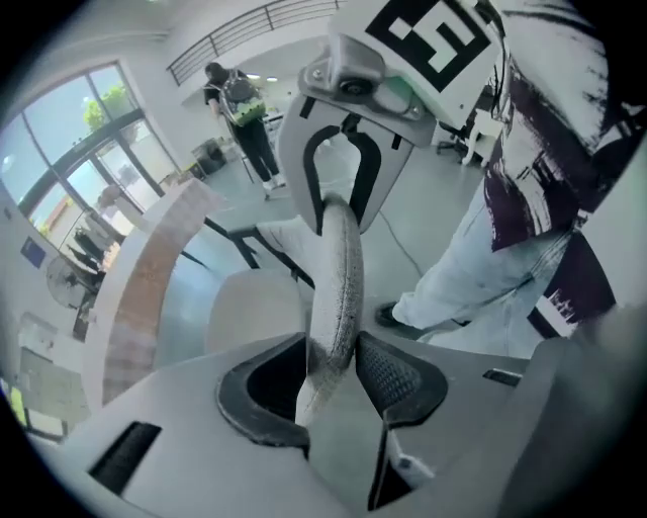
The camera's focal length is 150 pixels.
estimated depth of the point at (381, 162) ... 4.0 inches
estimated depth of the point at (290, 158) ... 4.0 inches
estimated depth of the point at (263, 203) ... 68.1 inches
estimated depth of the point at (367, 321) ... 33.2 inches
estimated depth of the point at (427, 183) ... 54.1 inches
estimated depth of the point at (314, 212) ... 5.1 inches
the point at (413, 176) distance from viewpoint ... 57.9 inches
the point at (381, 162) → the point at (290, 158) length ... 2.7 inches
